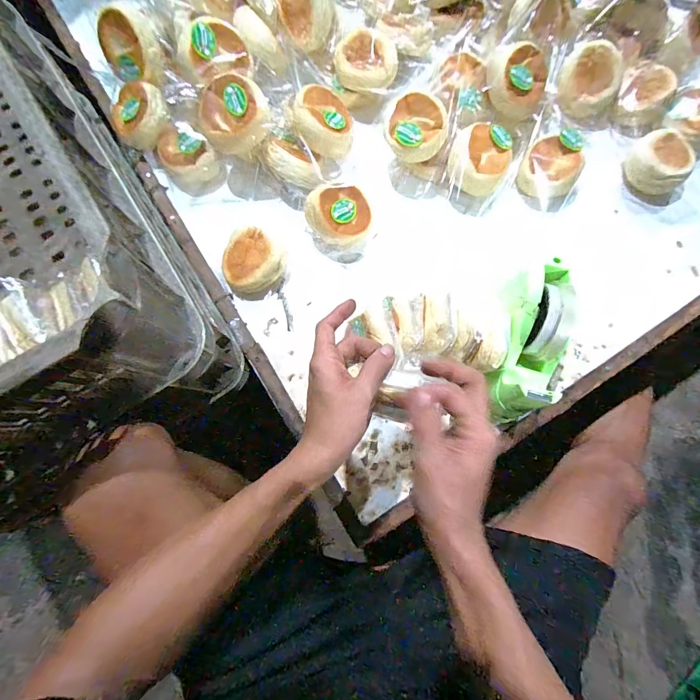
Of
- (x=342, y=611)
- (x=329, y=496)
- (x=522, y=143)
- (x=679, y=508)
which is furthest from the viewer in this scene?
(x=679, y=508)

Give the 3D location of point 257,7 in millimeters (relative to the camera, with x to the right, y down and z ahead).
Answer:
(-134, -498, 507)

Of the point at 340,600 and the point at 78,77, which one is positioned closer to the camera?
the point at 340,600

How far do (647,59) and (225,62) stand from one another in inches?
25.50

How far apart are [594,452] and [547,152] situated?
45.4 centimetres

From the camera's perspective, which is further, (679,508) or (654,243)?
(679,508)

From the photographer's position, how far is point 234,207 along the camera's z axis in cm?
53.8

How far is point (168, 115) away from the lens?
509mm

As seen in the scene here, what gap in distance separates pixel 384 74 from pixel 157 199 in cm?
39.2

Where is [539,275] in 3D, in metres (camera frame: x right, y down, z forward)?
(0.225, -0.088, 0.415)

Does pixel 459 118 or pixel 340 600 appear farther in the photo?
pixel 459 118

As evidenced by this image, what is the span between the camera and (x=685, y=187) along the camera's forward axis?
0.548 m

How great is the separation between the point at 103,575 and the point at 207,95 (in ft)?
1.845

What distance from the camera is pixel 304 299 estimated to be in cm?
50.5

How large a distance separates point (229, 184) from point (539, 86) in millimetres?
476

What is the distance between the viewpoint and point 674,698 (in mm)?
599

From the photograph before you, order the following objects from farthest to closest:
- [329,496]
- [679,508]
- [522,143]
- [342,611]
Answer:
[679,508], [522,143], [329,496], [342,611]

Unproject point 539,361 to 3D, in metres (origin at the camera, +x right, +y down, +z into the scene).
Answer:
(0.228, 0.014, 0.419)

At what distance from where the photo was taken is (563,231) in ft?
1.766

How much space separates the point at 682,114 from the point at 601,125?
0.118 metres

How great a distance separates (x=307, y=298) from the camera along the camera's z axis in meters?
0.506

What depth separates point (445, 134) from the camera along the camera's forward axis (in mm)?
497

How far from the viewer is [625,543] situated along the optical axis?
713 millimetres
